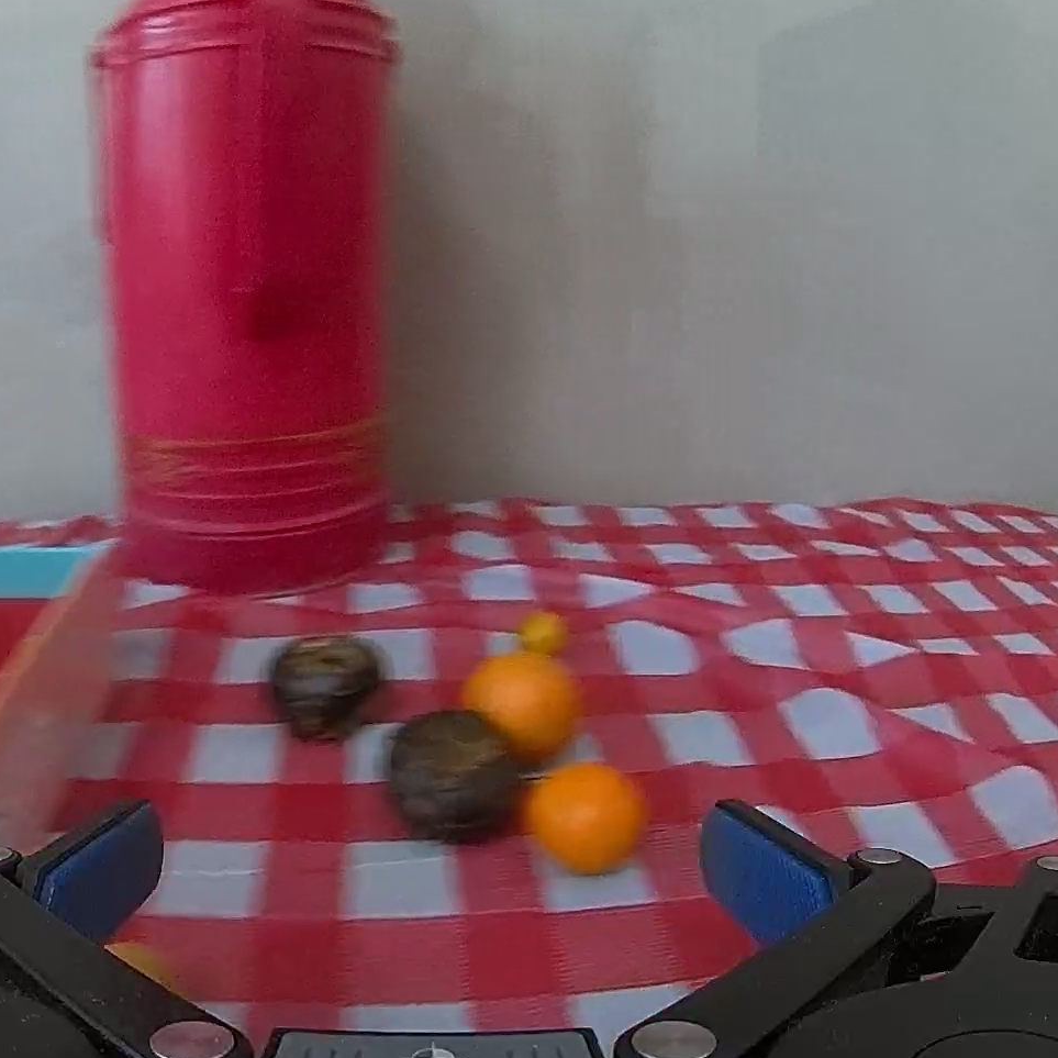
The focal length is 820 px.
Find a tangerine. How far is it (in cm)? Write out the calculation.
Pixel: (583, 812)
Edges: (537, 782), (636, 848)
Size in the image = √((636 - 537)² + (848 - 782)²) = 119 px
True size ≈ 3.4 cm
Depth = focal length × true size / size in the image = 820 × 3.4 / 119 = 23.4 cm
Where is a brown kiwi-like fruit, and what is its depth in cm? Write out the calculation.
Pixel: (455, 782)
Edges: (420, 717), (485, 836)
Size in the image = √((485 - 420)² + (836 - 717)²) = 136 px
True size ≈ 4.2 cm
Depth = focal length × true size / size in the image = 820 × 4.2 / 136 = 25.3 cm
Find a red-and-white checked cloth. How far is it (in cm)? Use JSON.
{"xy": [870, 674], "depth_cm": 32.4}
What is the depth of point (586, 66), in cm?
43.0
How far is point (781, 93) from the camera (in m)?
0.436
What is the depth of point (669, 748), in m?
0.287
